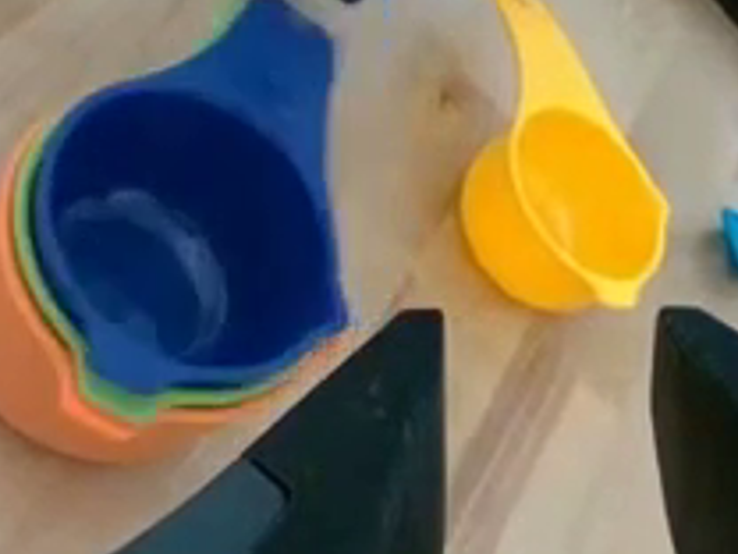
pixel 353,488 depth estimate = 7.1 centimetres.
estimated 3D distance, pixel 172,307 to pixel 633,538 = 18.6 centimetres.
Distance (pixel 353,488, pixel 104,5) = 31.4 centimetres.
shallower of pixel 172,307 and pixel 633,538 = Pixel 172,307.
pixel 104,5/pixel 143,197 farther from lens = Pixel 104,5.
